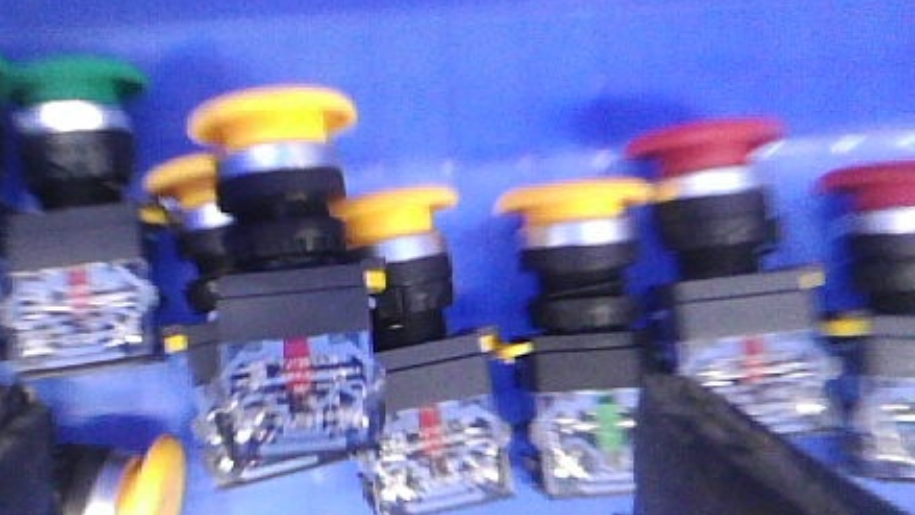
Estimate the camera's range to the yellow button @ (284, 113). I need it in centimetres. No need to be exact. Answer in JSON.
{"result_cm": 22}

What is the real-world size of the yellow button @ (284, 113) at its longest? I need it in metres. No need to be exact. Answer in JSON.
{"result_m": 0.04}

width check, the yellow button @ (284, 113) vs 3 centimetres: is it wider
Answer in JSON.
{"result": false}

